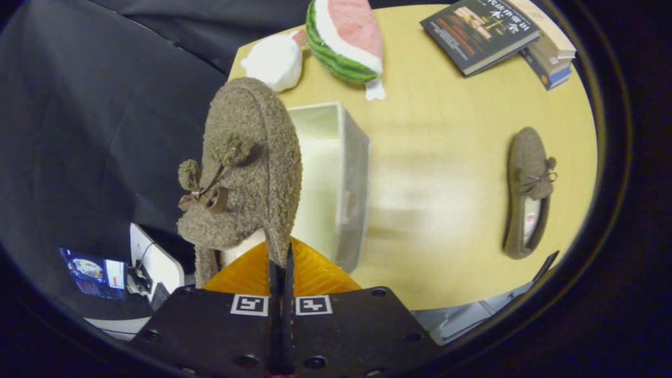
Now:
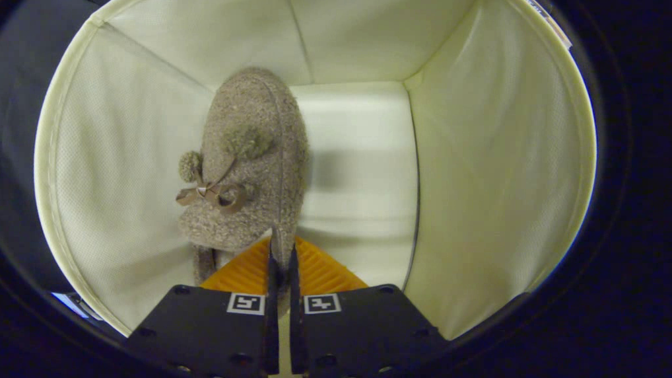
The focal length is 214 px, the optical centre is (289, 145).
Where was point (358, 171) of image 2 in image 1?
[337, 180]
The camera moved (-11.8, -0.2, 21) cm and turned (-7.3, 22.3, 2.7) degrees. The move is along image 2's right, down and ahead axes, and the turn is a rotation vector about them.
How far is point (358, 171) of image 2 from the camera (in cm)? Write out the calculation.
Match in image 1: (337, 180)
Lens distortion: too large to triangulate
Depth: about 17.2 cm
